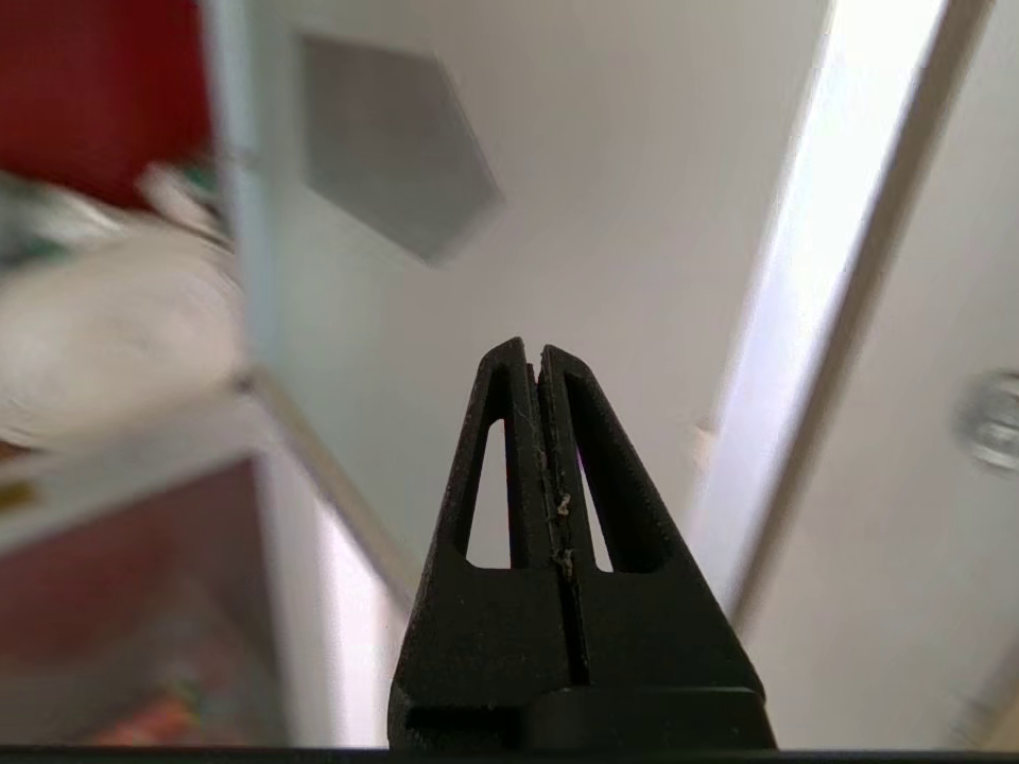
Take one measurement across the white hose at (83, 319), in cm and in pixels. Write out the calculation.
Physical span ≈ 17.7 cm
Endpoints: (61, 259), (123, 426)
Span in pixels = √((123 − 61)² + (426 − 259)²) = 178 px
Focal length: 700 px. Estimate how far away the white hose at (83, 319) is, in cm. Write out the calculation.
Depth = focal length × physical span ÷ span in pixels = 700 × 17.7 ÷ 178 = 69.6 cm
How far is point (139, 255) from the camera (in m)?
0.664
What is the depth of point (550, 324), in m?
0.366
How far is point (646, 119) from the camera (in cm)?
28.6
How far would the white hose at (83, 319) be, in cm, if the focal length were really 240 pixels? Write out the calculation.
Depth = focal length × physical span ÷ span in pixels = 240 × 17.7 ÷ 178 = 23.9 cm
